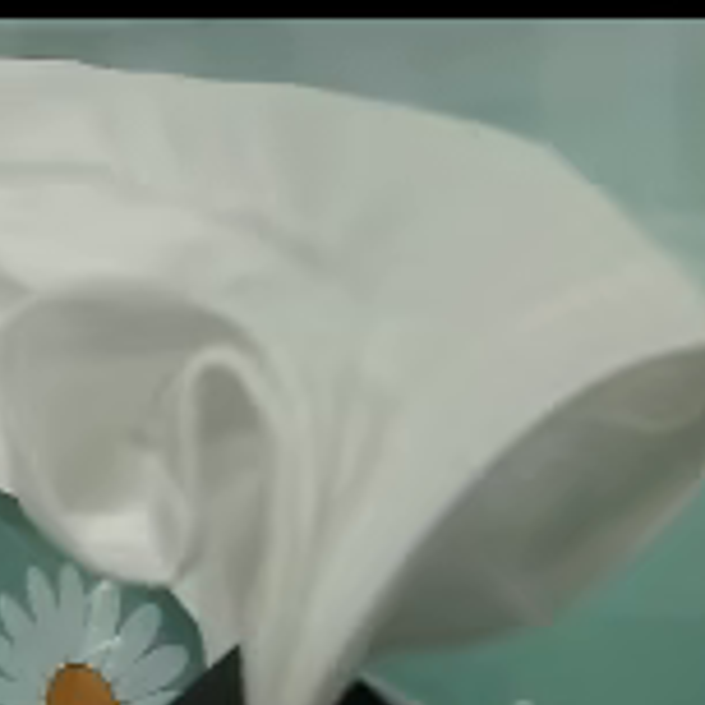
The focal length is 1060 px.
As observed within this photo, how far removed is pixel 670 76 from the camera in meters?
0.310

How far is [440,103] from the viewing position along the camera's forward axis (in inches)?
13.38

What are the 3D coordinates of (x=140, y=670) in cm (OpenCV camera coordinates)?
(-8.2, 12.3, 39.5)

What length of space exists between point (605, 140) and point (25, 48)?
0.750 ft

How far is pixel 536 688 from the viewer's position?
333 millimetres

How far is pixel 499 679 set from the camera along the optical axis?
338 millimetres

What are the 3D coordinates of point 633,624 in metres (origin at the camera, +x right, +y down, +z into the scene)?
(0.085, 0.082, 0.320)

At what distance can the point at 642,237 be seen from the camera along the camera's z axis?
0.314 meters

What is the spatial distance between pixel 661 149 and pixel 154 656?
0.249 m

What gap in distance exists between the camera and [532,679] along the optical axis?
1.094ft

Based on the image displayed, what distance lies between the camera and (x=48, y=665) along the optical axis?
1.363 feet

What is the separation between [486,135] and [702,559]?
14.2cm

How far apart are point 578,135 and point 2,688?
313mm

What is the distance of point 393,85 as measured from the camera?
0.346m

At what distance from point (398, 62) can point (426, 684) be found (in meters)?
0.202

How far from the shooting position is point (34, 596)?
0.419m

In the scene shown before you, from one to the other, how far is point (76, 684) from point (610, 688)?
0.211 meters

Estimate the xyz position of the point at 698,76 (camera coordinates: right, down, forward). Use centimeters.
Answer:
(9.3, -7.4, 30.7)
